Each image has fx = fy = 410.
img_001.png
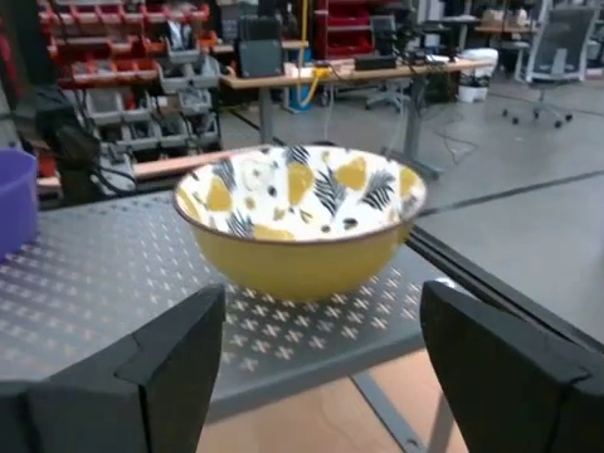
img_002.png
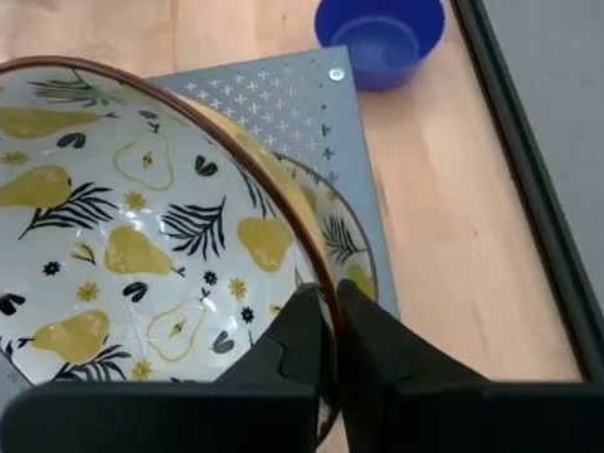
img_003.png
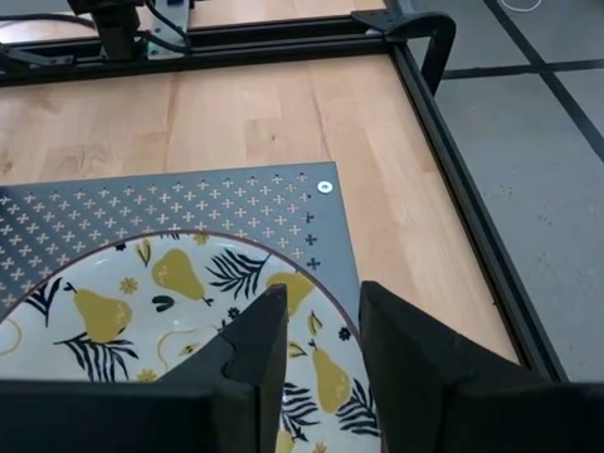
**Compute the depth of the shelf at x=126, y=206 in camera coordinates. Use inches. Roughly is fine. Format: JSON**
{"answer_in": 10}

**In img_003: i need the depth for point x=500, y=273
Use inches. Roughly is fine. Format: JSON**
{"answer_in": 14}

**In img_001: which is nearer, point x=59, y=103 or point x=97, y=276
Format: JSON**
{"answer": "point x=97, y=276"}

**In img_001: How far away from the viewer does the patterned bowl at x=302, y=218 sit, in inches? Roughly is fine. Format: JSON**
{"answer_in": 10}

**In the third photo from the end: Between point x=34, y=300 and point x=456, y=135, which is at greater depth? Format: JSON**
{"answer": "point x=456, y=135"}

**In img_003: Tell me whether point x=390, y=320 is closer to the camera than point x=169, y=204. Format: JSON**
{"answer": true}

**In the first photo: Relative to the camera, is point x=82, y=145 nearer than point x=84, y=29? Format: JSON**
{"answer": true}

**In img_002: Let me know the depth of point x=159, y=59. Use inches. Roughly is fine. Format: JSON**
{"answer_in": 17}

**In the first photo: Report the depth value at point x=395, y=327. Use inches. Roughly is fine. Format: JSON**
{"answer_in": 8}

